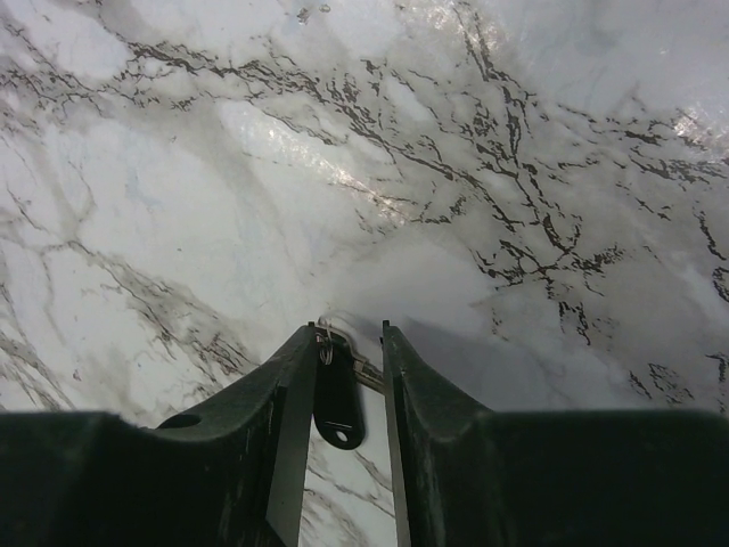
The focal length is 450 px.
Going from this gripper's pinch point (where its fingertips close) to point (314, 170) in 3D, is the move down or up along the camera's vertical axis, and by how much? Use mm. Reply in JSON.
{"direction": "up", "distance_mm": 55}

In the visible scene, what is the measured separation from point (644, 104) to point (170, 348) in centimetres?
20.9

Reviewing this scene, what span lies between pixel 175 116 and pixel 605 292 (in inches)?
6.27

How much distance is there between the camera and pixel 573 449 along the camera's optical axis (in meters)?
0.032

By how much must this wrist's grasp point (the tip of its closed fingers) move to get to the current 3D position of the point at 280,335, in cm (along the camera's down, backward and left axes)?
(0.4, -3.1, 2.9)

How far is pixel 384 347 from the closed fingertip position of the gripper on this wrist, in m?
0.014

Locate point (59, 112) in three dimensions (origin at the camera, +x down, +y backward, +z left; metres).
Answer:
(-0.073, -0.196, 0.137)

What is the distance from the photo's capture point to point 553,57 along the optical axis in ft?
0.362

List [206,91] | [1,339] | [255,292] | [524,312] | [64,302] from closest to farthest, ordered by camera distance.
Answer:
1. [524,312]
2. [206,91]
3. [255,292]
4. [64,302]
5. [1,339]

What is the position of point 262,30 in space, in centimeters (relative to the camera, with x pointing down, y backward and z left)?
(-7.8, -14.2, 3.4)

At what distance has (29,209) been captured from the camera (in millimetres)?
231

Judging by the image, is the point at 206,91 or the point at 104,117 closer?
the point at 206,91

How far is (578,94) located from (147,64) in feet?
0.493

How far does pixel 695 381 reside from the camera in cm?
11.9

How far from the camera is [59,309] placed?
248 millimetres

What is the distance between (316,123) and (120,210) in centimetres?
11.1

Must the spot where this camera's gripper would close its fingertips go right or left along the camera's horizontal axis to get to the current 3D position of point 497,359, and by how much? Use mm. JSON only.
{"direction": "right", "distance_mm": 47}

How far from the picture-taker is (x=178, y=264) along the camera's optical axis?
0.634 feet

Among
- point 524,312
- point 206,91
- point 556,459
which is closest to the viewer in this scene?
point 556,459

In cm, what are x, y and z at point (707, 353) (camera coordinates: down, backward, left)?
(2.0, -11.6, -8.9)

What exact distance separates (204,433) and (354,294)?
0.098 m

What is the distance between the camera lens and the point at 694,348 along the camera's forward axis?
0.117 meters

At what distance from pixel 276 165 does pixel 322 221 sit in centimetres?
2.6

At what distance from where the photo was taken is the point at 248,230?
0.170 m

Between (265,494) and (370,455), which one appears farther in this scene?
(370,455)

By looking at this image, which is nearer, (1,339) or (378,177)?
(378,177)

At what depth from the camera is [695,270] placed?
0.111 m
